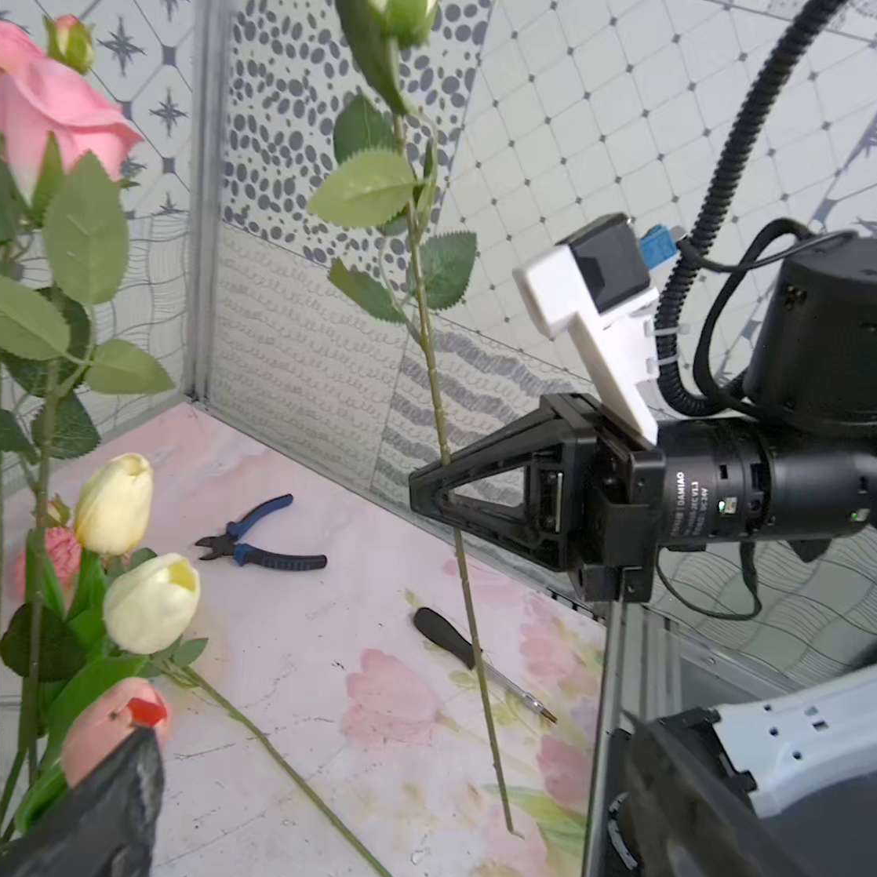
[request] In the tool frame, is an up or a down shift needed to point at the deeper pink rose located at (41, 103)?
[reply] Up.
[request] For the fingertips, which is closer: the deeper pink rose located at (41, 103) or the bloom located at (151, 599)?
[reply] The bloom.
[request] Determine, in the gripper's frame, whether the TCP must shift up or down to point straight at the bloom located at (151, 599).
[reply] Down.
